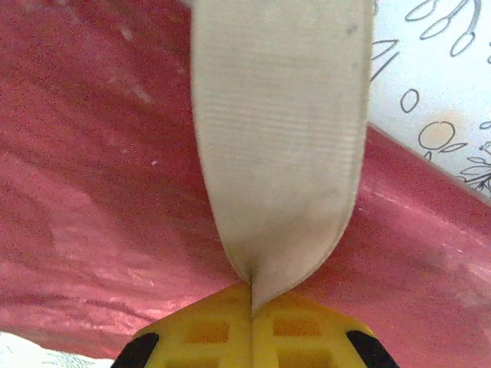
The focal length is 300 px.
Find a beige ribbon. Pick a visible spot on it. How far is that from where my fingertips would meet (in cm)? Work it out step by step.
Where the fingertips would meet: pixel (251, 297), depth ~ 9.3 cm
Beige ribbon: pixel (281, 65), depth ~ 6.4 cm
Forward = object depth - fingertip depth = 6.4 - 9.3 = -2.9 cm
Right of the fingertips ~ 0.6 cm
Down from the fingertips ~ -6.1 cm
Distance = sqrt(forward**2 + right**2 + down**2) = sqrt((-2.9)**2 + 0.6**2 + (-6.1)**2) = 6.8 cm
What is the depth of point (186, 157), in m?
0.089
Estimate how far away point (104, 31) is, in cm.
7.5
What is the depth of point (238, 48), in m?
0.064
